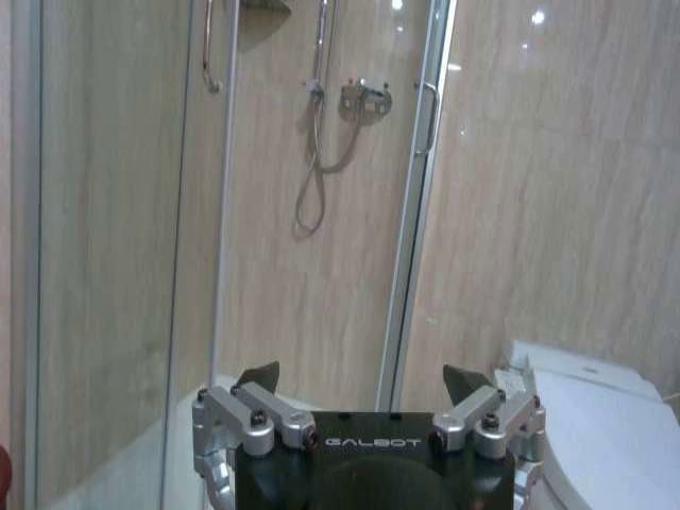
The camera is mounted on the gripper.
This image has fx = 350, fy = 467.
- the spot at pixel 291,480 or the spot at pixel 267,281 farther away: the spot at pixel 267,281
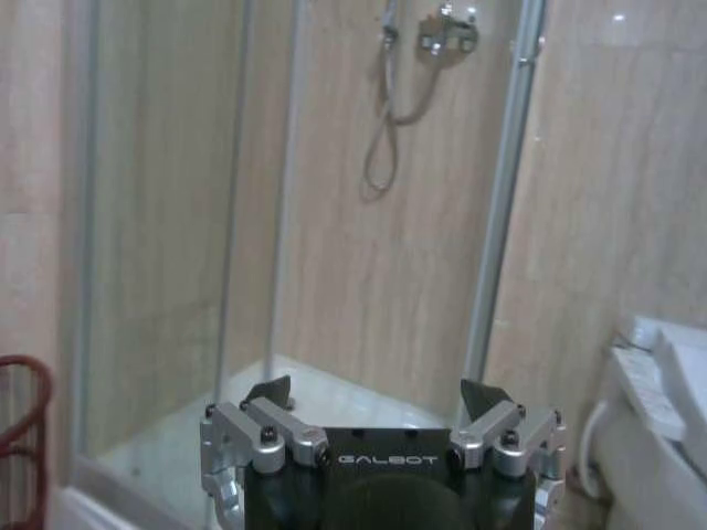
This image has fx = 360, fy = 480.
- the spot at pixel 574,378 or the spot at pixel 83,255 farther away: the spot at pixel 574,378
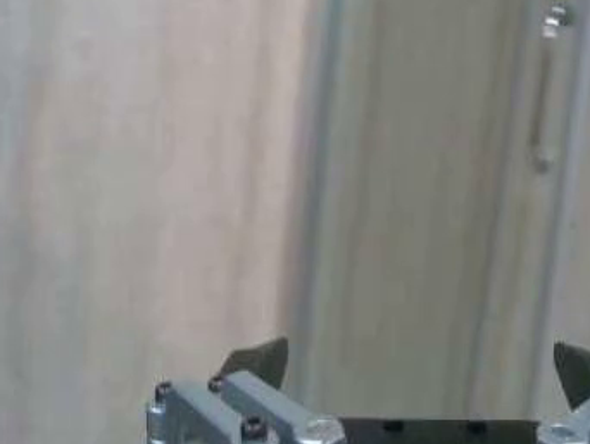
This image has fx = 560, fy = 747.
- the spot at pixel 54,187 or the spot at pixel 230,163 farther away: the spot at pixel 230,163
